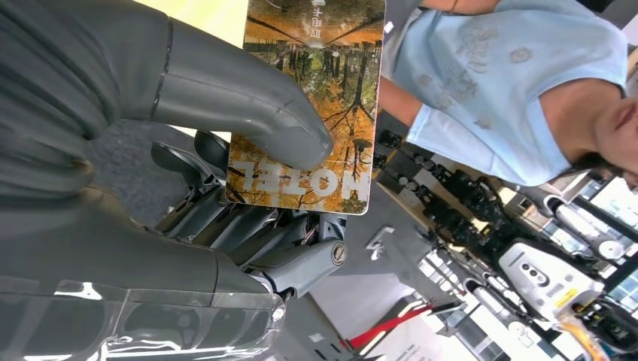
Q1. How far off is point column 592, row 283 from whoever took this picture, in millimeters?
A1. 1462 mm

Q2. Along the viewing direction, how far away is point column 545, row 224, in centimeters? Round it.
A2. 172 cm

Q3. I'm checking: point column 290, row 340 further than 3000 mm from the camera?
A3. no

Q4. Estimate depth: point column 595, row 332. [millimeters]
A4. 1540 mm

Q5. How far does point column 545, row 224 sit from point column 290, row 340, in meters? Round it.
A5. 1.48 m

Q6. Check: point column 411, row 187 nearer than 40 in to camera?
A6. no

